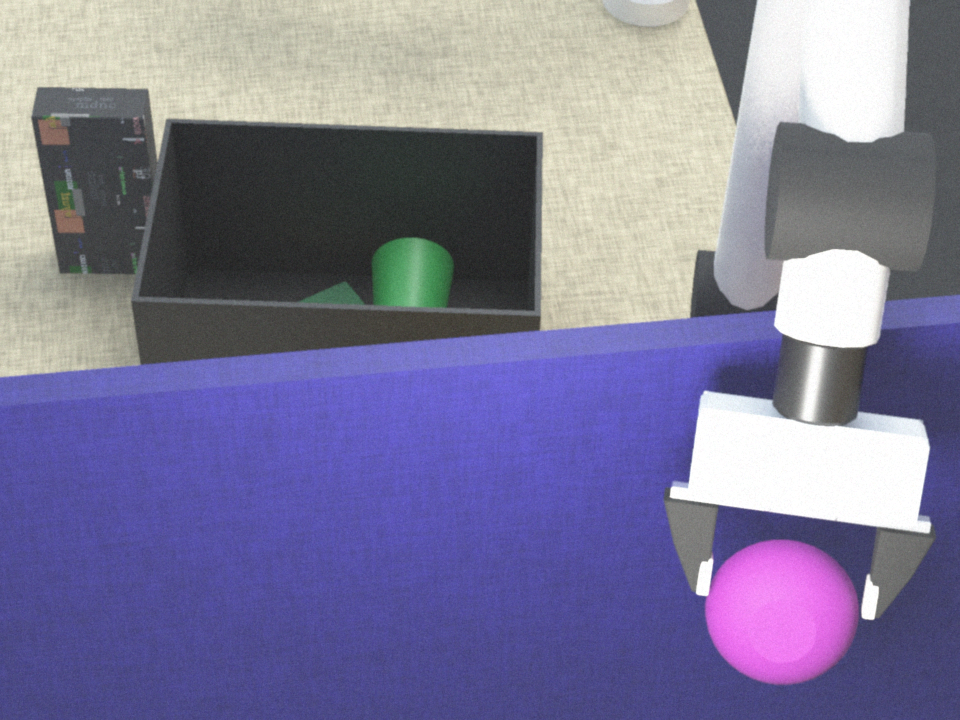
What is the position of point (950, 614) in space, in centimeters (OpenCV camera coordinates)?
(30.3, 16.4, 133.2)

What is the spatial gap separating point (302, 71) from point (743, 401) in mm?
971

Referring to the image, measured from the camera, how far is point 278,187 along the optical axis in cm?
169.3

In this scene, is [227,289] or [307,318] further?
[227,289]

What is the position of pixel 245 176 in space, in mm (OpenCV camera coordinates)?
(-191, -149, 1684)

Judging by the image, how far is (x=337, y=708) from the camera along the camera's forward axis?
4.315 ft

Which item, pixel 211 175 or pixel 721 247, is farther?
pixel 211 175

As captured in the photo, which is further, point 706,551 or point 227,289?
point 227,289

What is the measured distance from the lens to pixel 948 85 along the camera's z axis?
11.068 ft

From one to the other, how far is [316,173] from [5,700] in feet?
1.886

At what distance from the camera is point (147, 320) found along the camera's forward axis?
5.012 feet

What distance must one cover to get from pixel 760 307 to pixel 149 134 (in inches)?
20.37

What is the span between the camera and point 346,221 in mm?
1719

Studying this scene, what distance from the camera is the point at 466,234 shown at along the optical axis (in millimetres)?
1727

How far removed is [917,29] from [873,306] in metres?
2.555

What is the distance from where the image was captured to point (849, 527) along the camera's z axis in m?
1.244

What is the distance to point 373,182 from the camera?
5.530 feet
